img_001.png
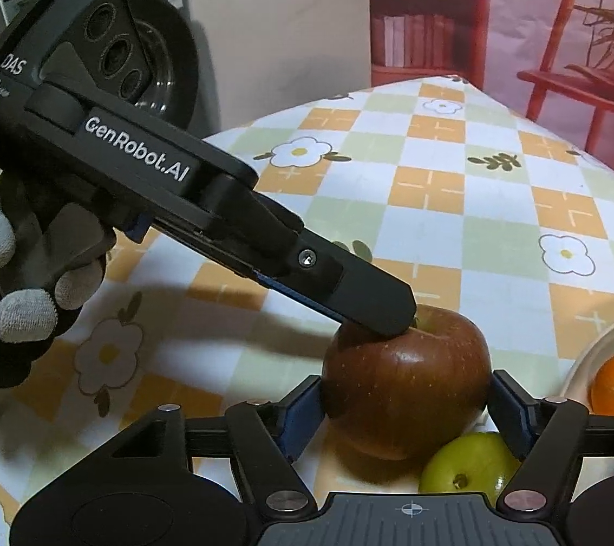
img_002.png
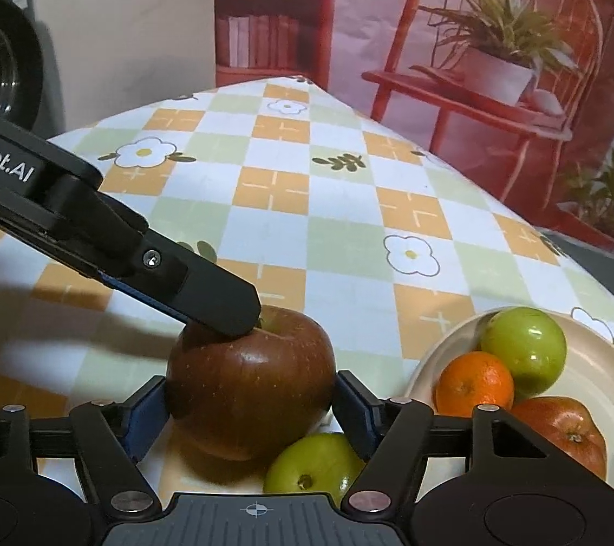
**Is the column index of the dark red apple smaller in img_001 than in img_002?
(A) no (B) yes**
A

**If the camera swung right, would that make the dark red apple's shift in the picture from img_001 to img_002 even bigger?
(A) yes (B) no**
A

